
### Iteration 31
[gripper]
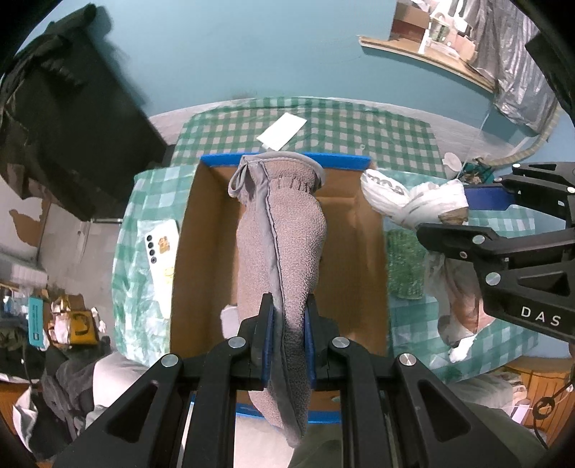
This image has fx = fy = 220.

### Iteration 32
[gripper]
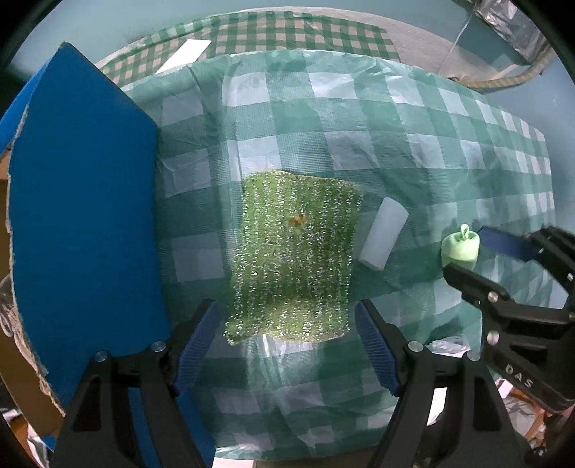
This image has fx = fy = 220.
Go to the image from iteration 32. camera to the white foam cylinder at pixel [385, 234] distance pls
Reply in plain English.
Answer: Maybe 133 millimeters.
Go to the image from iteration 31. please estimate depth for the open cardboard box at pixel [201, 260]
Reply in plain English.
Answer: 287 millimeters.
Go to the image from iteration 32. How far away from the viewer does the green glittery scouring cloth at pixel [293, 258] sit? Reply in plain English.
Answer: Around 128 millimeters.
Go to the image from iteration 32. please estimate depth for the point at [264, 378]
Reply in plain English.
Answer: Maybe 143 millimeters.
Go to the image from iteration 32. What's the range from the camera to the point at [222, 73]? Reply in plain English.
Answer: 134 millimeters or so.
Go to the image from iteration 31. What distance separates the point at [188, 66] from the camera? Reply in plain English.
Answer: Depth: 616 millimeters.
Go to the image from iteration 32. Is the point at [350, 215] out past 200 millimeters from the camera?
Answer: Nope
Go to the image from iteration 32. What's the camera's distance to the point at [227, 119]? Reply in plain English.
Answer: Looks like 137 millimeters.
